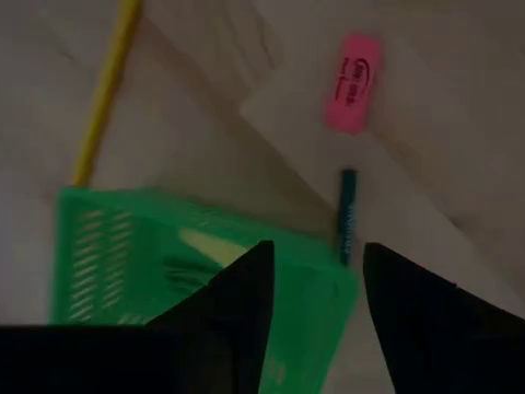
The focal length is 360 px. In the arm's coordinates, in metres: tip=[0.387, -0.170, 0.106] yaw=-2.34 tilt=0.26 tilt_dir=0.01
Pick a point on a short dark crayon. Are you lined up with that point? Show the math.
Short dark crayon: pixel (347, 213)
Where the gripper would land: (344, 202)
Gap right in the image: about 0.002 m
Gap up in the image: about -0.008 m
Image right, in the arm's axes = (cos(yaw), sin(yaw)) = (cos(-2.34), sin(-2.34)) = (-0.696, -0.718)
Image up, in the arm's axes = (-sin(yaw), cos(yaw)) = (0.718, -0.696)
Move = gap right * image right + gap up * image up = 0.002 * (-0.696, -0.718) + (-0.008) * (0.718, -0.696) = (-0.007, 0.004) m
New position = tip + move = (0.387, -0.170) + (-0.007, 0.004) = (0.380, -0.166) m
Length of the move = sqrt((-0.007)^2 + 0.004^2) = 0.008 m
Lined up (within 0.02 m)? 0.008 < 0.02, so yes
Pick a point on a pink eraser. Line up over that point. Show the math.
Pink eraser: pixel (354, 82)
Where the gripper would land: (344, 202)
Gap right in the image: about 0.005 m
Gap up in the image: about 0.068 m
Image right, in the arm's axes = (cos(yaw), sin(yaw)) = (cos(-2.34), sin(-2.34)) = (-0.696, -0.718)
Image up, in the arm's axes = (-sin(yaw), cos(yaw)) = (0.718, -0.696)
Move = gap right * image right + gap up * image up = 0.005 * (-0.696, -0.718) + 0.068 * (0.718, -0.696) = (0.045, -0.051) m
New position = tip + move = (0.387, -0.170) + (0.045, -0.051) = (0.432, -0.221) m
Length of the move = sqrt(0.045^2 + (-0.051)^2) = 0.068 m
Lined up to begin with (within 0.02 m)? 0.068 >= 0.02, so no
